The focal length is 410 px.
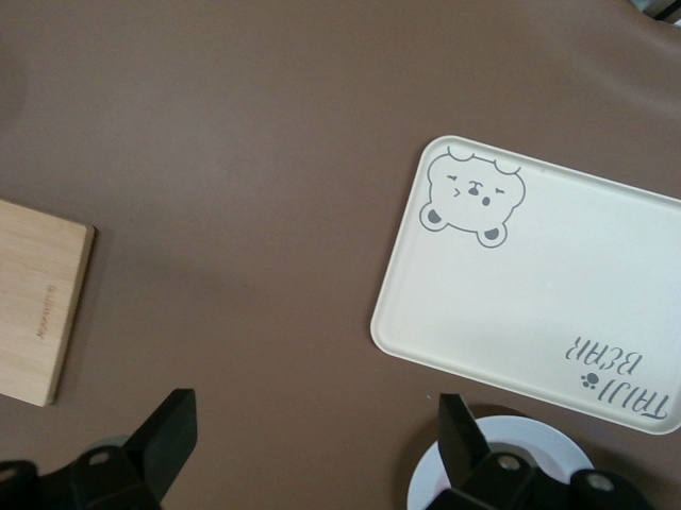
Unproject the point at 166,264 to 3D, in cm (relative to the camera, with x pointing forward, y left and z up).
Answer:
(51.3, 22.1, -0.5)

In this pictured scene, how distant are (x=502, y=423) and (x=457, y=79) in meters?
0.406

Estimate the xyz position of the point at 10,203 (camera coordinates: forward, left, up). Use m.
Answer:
(0.511, 0.417, 0.070)

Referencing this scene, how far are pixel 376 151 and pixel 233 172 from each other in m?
0.175

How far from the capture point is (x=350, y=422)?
50.7cm

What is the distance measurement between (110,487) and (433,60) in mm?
507

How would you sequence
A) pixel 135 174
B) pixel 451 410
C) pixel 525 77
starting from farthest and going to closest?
pixel 135 174, pixel 525 77, pixel 451 410

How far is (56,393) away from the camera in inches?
20.90

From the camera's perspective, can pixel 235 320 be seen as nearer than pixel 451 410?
No

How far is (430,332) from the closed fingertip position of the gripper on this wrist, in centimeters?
34.8

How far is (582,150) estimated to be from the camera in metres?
0.474

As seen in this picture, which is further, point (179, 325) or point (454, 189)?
point (179, 325)

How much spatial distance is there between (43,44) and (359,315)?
1.697ft

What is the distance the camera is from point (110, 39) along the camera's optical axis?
1.654 feet

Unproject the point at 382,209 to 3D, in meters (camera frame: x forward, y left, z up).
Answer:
(0.493, -0.046, 0.060)

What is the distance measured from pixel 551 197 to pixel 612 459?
0.321 m

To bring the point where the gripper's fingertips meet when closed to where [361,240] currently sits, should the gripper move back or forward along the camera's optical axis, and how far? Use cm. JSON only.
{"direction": "forward", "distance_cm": 33.2}

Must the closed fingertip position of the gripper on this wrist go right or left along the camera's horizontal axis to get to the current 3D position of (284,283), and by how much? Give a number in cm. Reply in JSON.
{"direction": "left", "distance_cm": 6.2}

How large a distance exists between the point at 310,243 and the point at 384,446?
26.6 cm

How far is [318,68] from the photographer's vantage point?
49.0cm

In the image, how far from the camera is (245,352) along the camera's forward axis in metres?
0.512

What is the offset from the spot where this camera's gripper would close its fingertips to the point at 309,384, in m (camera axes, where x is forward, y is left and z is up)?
(0.344, 0.032, -0.091)

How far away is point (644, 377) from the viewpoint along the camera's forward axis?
48.1 centimetres

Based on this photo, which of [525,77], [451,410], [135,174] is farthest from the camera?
[135,174]

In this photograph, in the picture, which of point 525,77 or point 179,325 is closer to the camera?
point 525,77

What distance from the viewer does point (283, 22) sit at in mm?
489

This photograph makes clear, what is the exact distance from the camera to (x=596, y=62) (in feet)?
1.537
